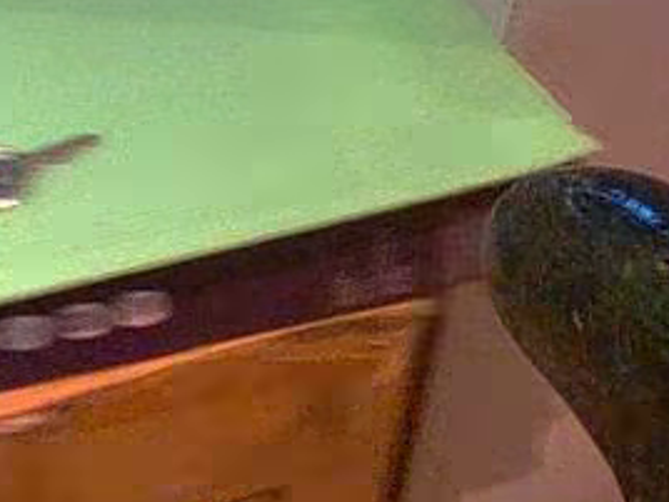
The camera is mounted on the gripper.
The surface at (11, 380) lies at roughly 31.2 centimetres from the camera.
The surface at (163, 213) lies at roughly 31.6 centimetres from the camera.
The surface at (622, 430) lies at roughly 8.8 centimetres from the camera.
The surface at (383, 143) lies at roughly 34.7 centimetres from the camera.
